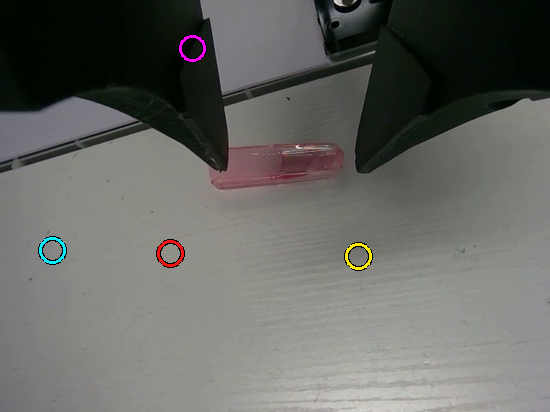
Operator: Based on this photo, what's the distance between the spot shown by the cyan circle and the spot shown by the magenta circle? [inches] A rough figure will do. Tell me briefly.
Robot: Estimated: 9 inches.
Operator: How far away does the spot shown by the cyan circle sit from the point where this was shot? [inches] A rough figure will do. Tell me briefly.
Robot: About 10 inches from the camera.
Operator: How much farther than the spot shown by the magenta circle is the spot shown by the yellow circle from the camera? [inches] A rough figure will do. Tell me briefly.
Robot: Roughly 4 inches farther from the camera.
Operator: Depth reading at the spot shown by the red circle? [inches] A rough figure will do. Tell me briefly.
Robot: Roughly 9 inches.
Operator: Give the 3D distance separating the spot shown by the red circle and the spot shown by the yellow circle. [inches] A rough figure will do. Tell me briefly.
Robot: Just about 5 inches.
